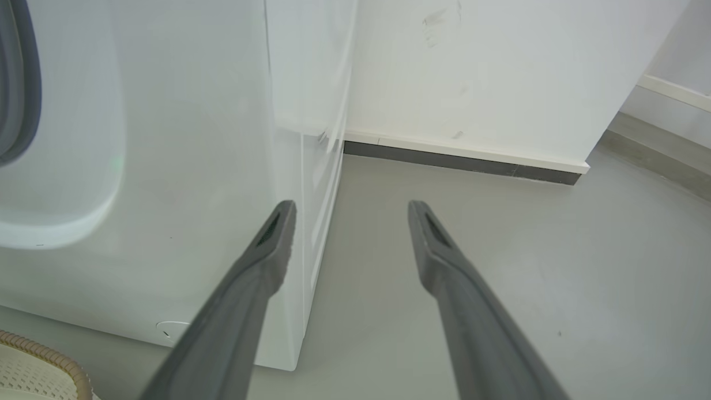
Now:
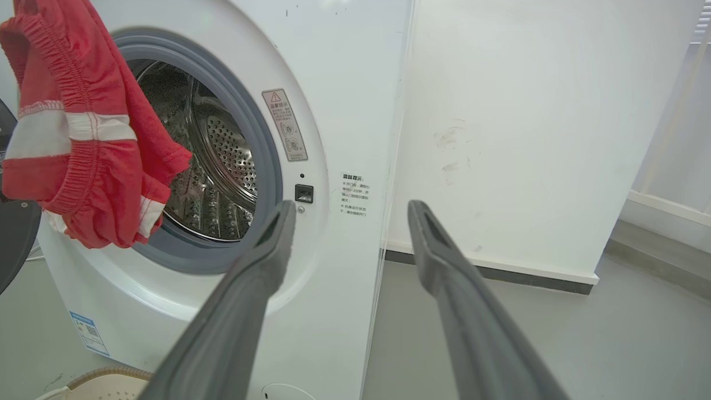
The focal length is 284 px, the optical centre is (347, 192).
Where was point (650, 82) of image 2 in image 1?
out of view
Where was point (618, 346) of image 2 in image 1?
[603, 240]
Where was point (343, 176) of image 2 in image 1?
out of view
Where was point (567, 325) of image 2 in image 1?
[550, 219]
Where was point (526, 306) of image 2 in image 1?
[507, 199]
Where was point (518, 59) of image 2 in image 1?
out of view
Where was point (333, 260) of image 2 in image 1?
[160, 98]
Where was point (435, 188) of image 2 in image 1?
[410, 51]
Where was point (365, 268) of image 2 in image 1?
[242, 114]
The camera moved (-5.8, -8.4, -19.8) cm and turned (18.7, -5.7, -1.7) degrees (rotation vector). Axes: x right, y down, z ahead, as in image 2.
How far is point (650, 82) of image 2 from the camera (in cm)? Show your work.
Match in image 1: out of view, so can't triangulate
Depth ≈ 67.4 cm
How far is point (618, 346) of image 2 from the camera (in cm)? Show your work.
Match in image 1: (603, 240)
Lens distortion: too large to triangulate
Depth ≈ 72.2 cm
